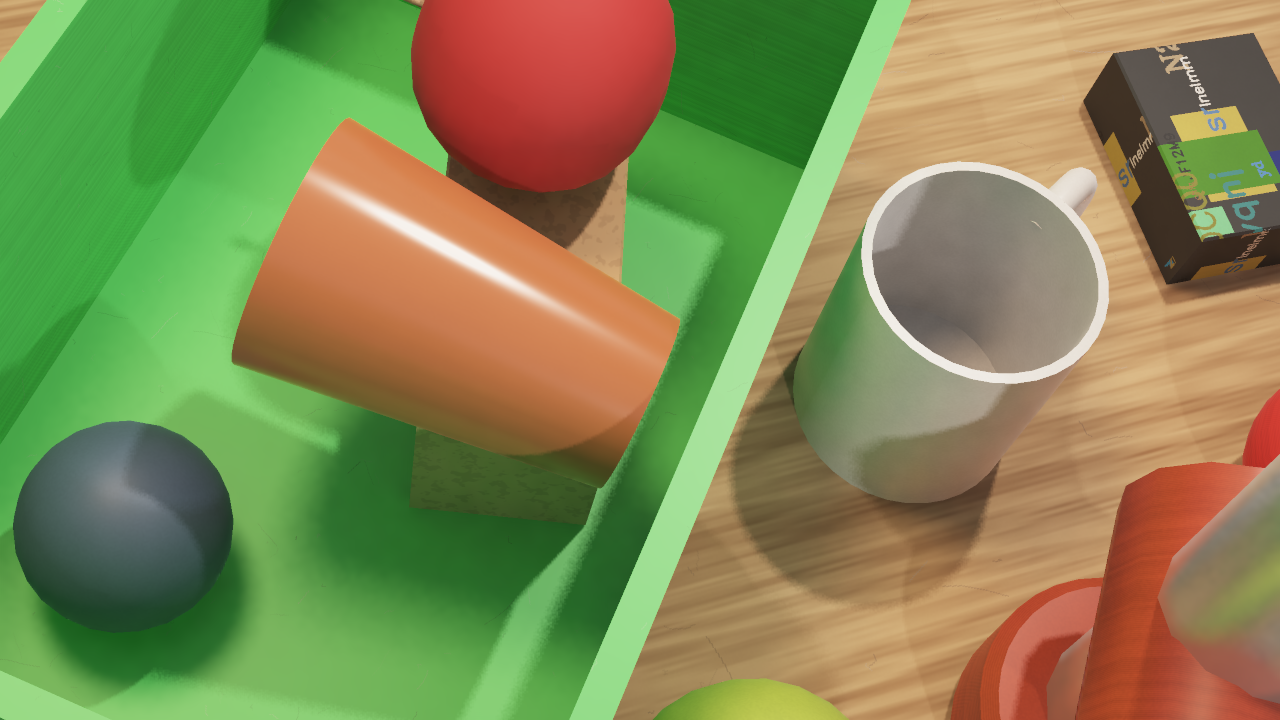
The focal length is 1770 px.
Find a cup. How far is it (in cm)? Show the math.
Position in the image: (450, 315)
Edge pixels: (276, 233), (641, 415)
Apparent size = sqrt((641 - 276)^2 + (415 - 233)^2) = 408 px
Real size ≈ 9.7 cm
Distance from the camera = focal length * real size / apparent size = 1770 * 9.7 / 408 = 42.1 cm
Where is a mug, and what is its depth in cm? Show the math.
Position in the image: (970, 303)
Edge pixels: (874, 494), (1031, 179)
Apparent size = sqrt((1031 - 874)^2 + (494 - 179)^2) = 352 px
Real size ≈ 10.8 cm
Distance from the camera = focal length * real size / apparent size = 1770 * 10.8 / 352 = 54.3 cm
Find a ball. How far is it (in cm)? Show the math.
Position in the image: (123, 526)
Edge pixels: (16, 508), (230, 545)
Apparent size = sqrt((230 - 16)^2 + (545 - 508)^2) = 217 px
Real size ≈ 5.5 cm
Distance from the camera = focal length * real size / apparent size = 1770 * 5.5 / 217 = 44.9 cm
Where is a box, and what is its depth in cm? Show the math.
Position in the image: (1196, 151)
Edge pixels: (1172, 45), (1214, 275)
Apparent size = sqrt((1214 - 1172)^2 + (275 - 45)^2) = 234 px
Real size ≈ 8.2 cm
Distance from the camera = focal length * real size / apparent size = 1770 * 8.2 / 234 = 62.0 cm
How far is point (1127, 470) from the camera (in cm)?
56.7
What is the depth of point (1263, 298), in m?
0.61
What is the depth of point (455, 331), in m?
0.42
